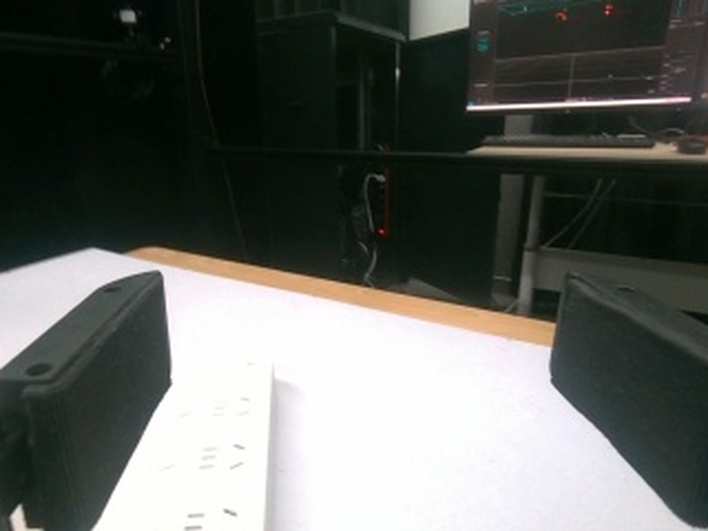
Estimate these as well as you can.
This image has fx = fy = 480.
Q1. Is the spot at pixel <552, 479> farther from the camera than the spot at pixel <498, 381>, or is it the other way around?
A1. spot at pixel <498, 381>

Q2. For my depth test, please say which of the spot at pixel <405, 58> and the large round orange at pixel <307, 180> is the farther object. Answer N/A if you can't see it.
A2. N/A

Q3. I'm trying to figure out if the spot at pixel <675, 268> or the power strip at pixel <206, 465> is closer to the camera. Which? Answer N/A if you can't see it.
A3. power strip at pixel <206, 465>

